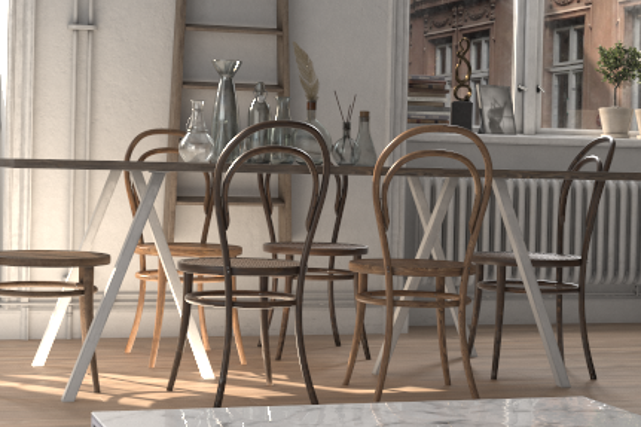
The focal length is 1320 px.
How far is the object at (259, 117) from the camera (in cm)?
486.5
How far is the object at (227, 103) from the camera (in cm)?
494.4
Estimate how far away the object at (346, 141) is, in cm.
495.1
